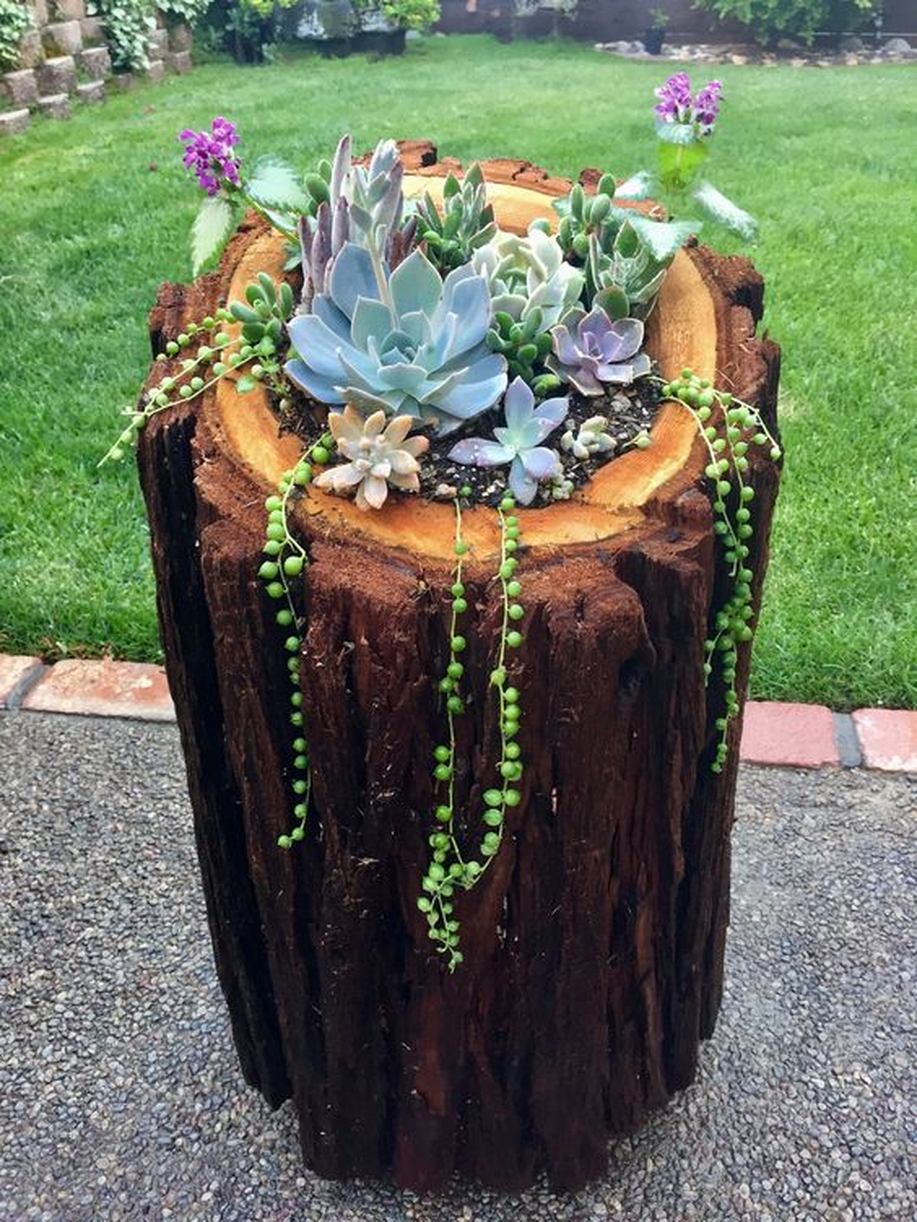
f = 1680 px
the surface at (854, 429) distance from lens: 2.61m.
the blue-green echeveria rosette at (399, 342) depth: 1.21m.
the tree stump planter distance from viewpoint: 1.20m.
